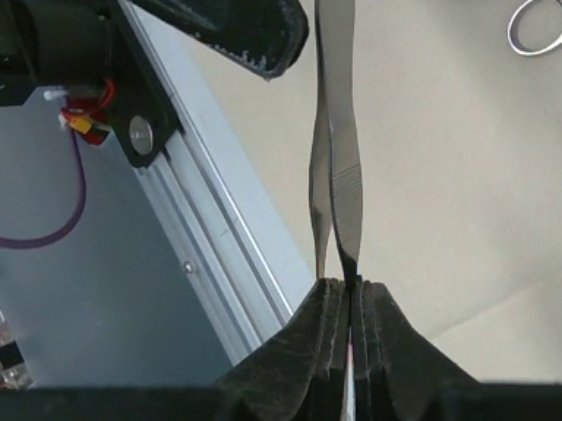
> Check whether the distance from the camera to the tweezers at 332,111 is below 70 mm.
no
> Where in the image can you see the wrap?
I can't see the wrap here.
